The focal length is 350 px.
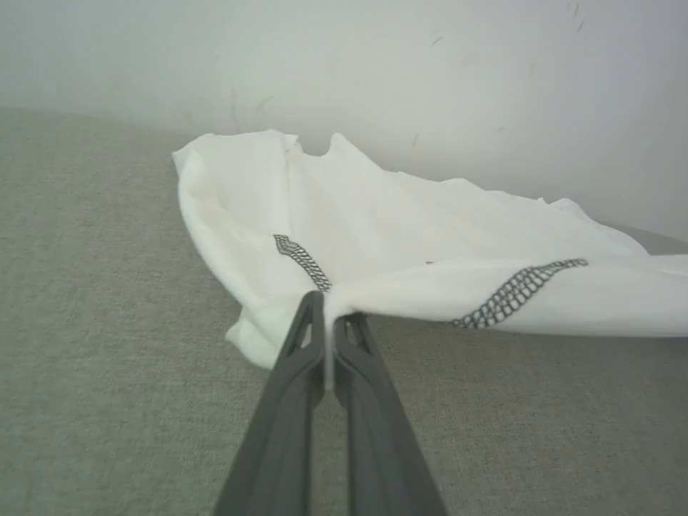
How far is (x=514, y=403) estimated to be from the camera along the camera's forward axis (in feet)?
0.649

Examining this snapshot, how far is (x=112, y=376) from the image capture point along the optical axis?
0.154 metres

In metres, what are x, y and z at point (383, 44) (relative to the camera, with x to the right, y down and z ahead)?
(0.048, -0.265, 0.443)

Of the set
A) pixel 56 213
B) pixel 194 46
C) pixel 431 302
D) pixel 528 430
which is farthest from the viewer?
pixel 194 46

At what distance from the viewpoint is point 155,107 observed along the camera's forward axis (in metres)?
0.478

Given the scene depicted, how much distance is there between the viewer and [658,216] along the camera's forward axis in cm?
67.7

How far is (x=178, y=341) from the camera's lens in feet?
0.570

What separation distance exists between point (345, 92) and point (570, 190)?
1.430 feet

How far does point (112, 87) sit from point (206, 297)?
1.378 feet

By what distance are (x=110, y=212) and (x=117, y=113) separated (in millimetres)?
336

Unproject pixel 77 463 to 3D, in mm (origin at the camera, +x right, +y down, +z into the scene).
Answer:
(-104, 80, 128)

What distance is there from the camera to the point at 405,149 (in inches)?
21.59

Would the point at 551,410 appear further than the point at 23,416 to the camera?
Yes

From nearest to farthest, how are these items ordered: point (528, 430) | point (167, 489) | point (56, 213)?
point (167, 489), point (528, 430), point (56, 213)

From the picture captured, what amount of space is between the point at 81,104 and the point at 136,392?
0.486 meters

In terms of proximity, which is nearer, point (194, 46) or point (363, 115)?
point (194, 46)

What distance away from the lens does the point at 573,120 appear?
0.529 m

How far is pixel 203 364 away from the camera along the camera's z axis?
0.554 feet

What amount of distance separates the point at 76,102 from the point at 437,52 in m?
0.481

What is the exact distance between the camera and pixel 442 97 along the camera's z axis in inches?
19.51

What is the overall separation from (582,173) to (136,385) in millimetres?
702

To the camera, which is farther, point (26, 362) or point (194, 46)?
point (194, 46)

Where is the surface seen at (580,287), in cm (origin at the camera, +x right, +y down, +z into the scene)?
(7.0, 0.9, 10.3)
